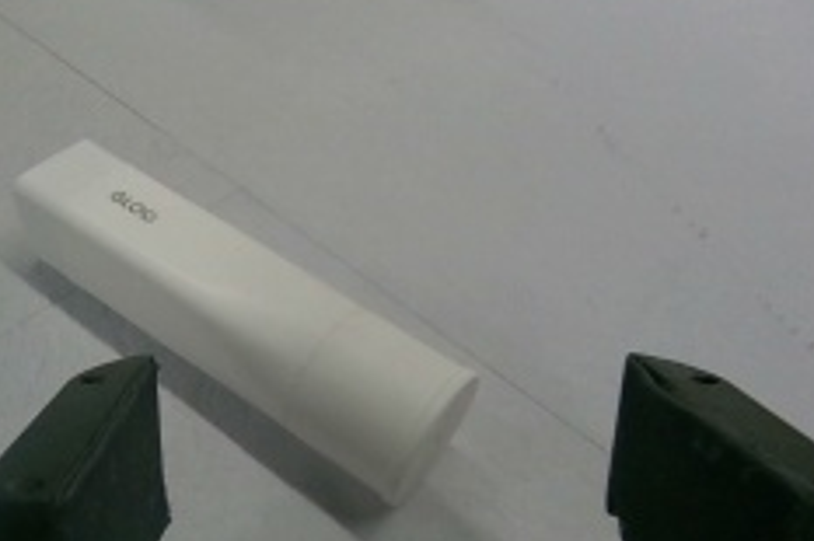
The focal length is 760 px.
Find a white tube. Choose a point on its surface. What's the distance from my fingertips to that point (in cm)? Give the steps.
Where the fingertips would meet: pixel (380, 410), depth ≈ 11.2 cm
White tube: pixel (312, 357), depth ≈ 11.9 cm
Forward = object depth - fingertip depth = 11.9 - 11.2 = 0.7 cm
Right of the fingertips ≈ -1.0 cm
Down from the fingertips ≈ -0.8 cm
Distance = sqrt(forward^2 + right^2 + down^2) = sqrt(0.7^2 + (-1.0)^2 + (-0.8)^2) = 1.5 cm
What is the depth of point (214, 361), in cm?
12.9
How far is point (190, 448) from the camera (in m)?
0.132
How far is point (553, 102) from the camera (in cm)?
20.7
